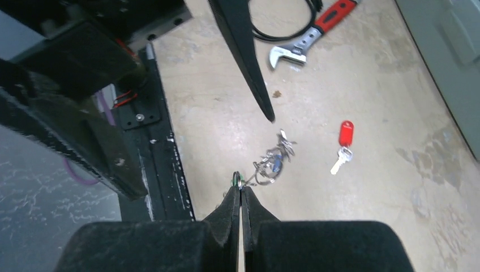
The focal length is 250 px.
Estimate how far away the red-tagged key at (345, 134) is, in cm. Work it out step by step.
Real span ≈ 4.9 cm
Edges: (344, 146), (348, 120)
Span in the image = √((348 − 344)² + (146 − 120)²) = 26 px
Depth = focal length × real span ÷ span in the image = 250 × 4.9 ÷ 26 = 47.1 cm
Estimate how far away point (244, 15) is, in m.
0.111
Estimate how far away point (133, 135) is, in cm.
43.5
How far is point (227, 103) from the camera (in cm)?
45.6
